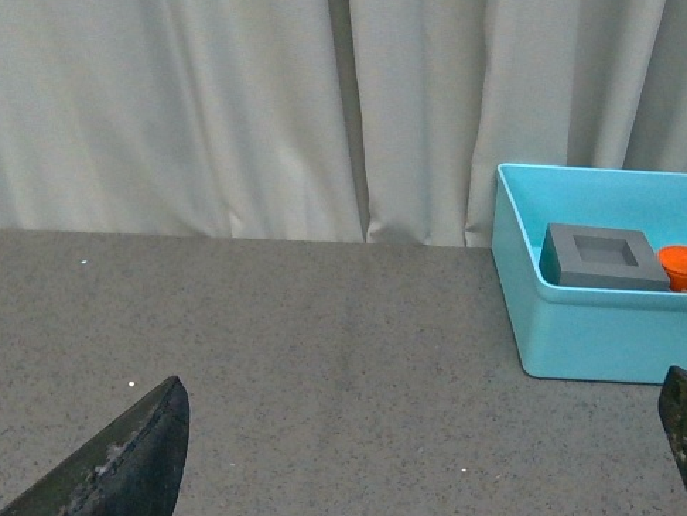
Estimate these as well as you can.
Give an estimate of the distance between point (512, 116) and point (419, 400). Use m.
0.31 m
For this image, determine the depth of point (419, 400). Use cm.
46 cm
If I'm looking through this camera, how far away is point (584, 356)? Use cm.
46 cm
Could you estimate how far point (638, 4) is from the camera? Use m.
0.53 m
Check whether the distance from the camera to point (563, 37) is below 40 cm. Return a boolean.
False
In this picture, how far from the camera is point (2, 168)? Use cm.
66 cm
